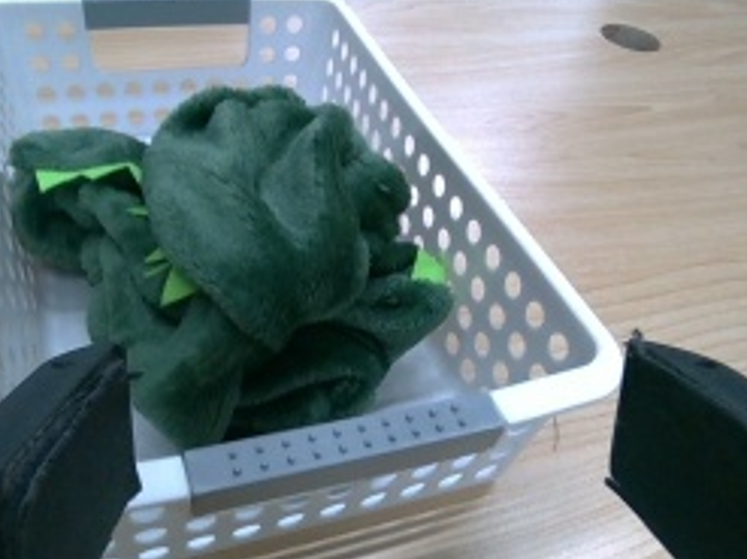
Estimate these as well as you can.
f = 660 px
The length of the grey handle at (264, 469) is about 3 inches.
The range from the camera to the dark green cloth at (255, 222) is 7 inches.
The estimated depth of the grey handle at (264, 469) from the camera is 6 inches.
